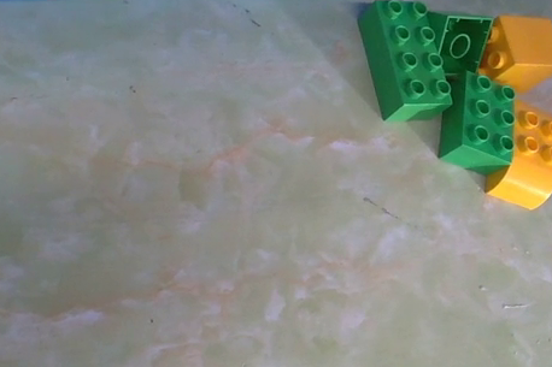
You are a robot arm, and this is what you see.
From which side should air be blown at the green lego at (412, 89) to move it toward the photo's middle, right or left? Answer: Right
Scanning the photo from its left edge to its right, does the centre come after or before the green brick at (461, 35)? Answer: Before
